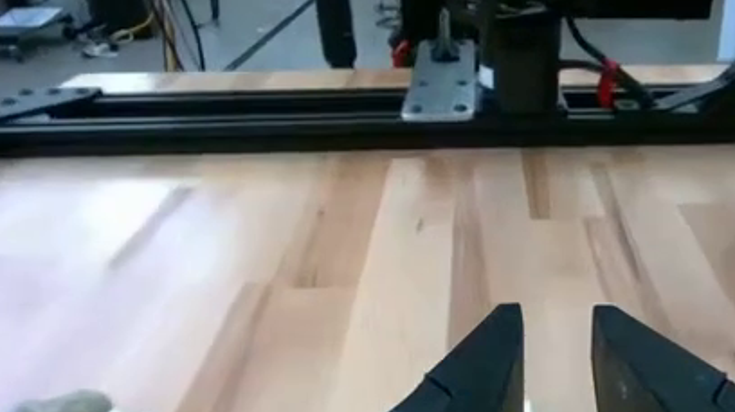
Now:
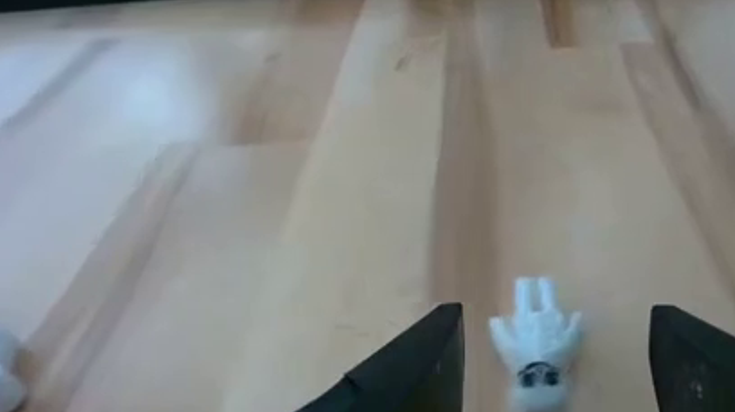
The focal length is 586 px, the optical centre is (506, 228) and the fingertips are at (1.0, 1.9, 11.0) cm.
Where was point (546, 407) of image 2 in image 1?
out of view
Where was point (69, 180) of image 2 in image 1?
[172, 309]
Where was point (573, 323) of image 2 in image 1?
out of view
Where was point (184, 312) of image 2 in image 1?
out of view
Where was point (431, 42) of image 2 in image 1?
[442, 207]
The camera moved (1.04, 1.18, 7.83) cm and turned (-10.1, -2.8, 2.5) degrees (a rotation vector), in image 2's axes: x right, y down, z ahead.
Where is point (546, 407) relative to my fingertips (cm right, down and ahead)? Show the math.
Match in image 1: out of view, so can't triangulate
Depth by eye ≈ 11.4 cm
Right of the camera = (x - centre x) × depth / focal length = (546 - 506) × 11.4 / 586 = 0.8 cm
Down from the camera = (y - centre y) × depth / focal length = (407 - 228) × 11.4 / 586 = 3.5 cm
Offset = (right, down, depth) - fingertips = (0.8, 3.5, 11.4) - (1.0, 1.9, 11.0) = (-0.2, 1.6, 0.4) cm
If I closed now, would that point be between the fingertips? maybe
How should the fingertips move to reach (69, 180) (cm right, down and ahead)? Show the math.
Match in image 1: (172, 309)
Lens distortion: small
Without the rotation = (172, 309) rotated by (10.1, 2.8, -2.5) degrees = (214, 218)
Shift in x = 214 - 69 = 145 px
Pixels from centre = 214 - 506 = -292 px
Depth = (focal length × move right - pixels from centre × move ahead) / shift = (586 × 1.04 - (-292) × 7.83) / 145 = (609.44 - (-2286.36)) / 145 = 2895.8 / 145 = 20.0 cm
Right of the camera ≈ -15.1 cm
Down from the camera ≈ -1.7 cm
Offset = (right, down, depth) - fingertips = (-15.1, -1.7, 20.0) - (1.0, 1.9, 11.0) = (-16.1, -3.6, 9.0) cm
If I closed now, would that point be between the fingertips? no
